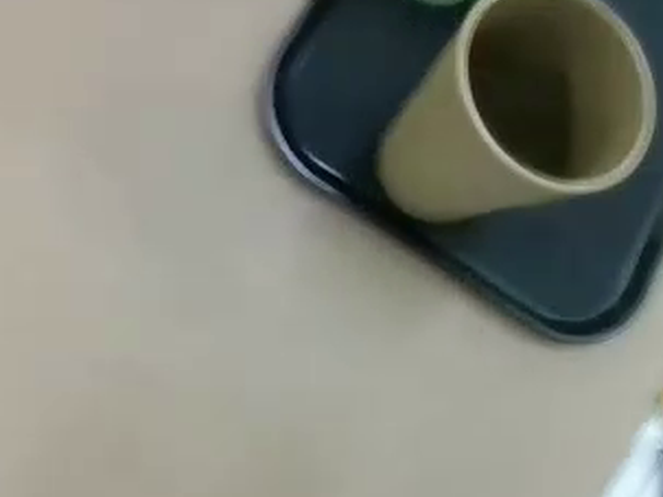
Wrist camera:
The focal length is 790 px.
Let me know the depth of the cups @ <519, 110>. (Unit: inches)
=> 16 inches
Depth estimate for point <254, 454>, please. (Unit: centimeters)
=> 41 centimeters
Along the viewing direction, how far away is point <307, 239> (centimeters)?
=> 43 centimeters
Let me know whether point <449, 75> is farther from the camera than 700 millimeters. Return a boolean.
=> false
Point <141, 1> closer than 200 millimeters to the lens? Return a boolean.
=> false
